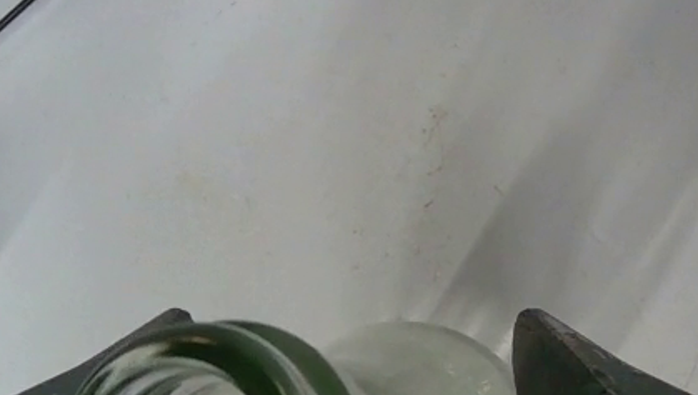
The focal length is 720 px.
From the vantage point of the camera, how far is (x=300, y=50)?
432 millimetres

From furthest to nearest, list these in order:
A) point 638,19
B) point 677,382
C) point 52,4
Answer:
point 52,4 > point 638,19 > point 677,382

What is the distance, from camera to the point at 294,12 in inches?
17.40

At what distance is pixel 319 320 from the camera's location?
37.6 centimetres

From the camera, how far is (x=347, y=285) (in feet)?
1.241

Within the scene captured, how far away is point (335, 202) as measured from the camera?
39.5cm

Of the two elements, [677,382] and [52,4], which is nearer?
[677,382]

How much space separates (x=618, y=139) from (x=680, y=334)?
104mm

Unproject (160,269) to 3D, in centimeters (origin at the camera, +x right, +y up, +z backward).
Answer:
(-10.7, -4.1, -40.5)

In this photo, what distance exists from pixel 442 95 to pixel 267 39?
115 mm

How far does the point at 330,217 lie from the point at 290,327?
63 millimetres

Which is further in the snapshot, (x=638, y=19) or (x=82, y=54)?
(x=82, y=54)

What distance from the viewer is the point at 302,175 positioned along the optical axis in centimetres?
40.5

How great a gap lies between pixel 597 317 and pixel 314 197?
0.161 meters

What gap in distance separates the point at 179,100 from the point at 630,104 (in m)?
0.258

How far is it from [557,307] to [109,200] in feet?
0.859

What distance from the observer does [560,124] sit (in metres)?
0.382

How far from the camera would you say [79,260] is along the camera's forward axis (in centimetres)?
41.8

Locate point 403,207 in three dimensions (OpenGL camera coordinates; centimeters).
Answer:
(3.0, -0.6, -38.6)

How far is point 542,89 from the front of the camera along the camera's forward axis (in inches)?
15.39

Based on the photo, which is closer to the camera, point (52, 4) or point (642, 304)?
point (642, 304)

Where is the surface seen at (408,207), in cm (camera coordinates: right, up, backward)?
(3.2, -0.6, -38.5)

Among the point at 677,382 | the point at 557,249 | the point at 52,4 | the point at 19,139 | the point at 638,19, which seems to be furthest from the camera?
the point at 52,4
